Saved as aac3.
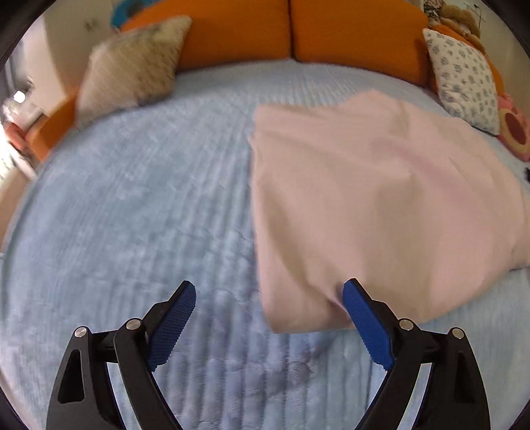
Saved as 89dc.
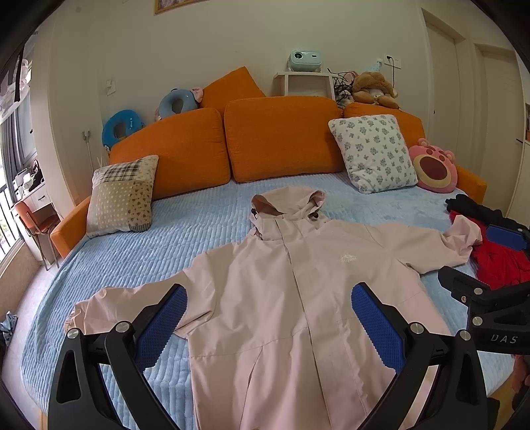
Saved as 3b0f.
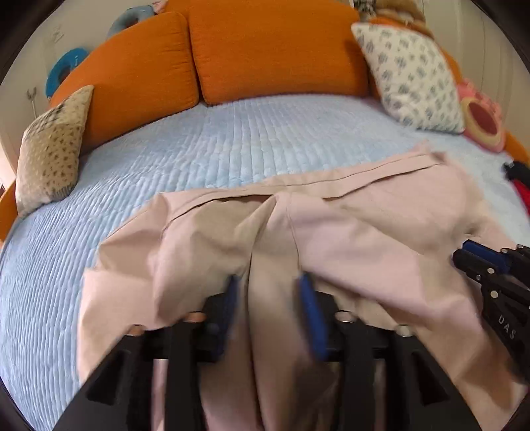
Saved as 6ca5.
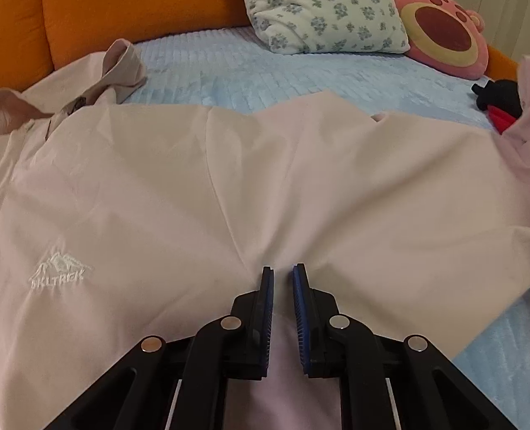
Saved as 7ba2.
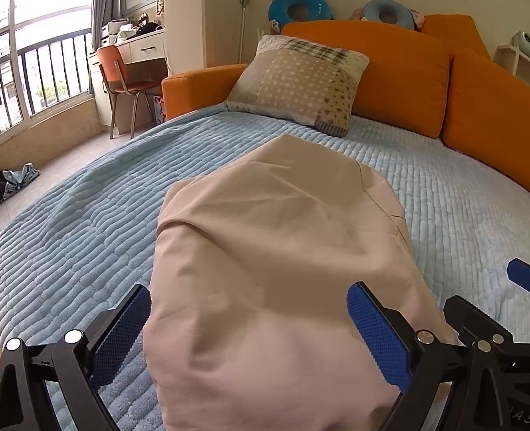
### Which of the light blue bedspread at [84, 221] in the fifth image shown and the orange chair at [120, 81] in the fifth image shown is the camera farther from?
Comparing the light blue bedspread at [84, 221] in the fifth image shown with the orange chair at [120, 81] in the fifth image shown, the object at greater depth is the orange chair.

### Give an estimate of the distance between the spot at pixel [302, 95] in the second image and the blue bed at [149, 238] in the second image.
A straight line from the spot at pixel [302, 95] in the second image to the blue bed at [149, 238] in the second image would be 1127 mm long.

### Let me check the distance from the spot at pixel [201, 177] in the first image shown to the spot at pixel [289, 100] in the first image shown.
The real-world distance between the spot at pixel [201, 177] in the first image shown and the spot at pixel [289, 100] in the first image shown is approximately 275 mm.

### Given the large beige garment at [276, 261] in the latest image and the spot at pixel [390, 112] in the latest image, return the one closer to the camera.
Of the two, the large beige garment at [276, 261] in the latest image and the spot at pixel [390, 112] in the latest image, the one nearest the camera is the large beige garment at [276, 261] in the latest image.

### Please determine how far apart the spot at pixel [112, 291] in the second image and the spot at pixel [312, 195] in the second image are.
The 3D distance between the spot at pixel [112, 291] in the second image and the spot at pixel [312, 195] in the second image comes to 707 mm.

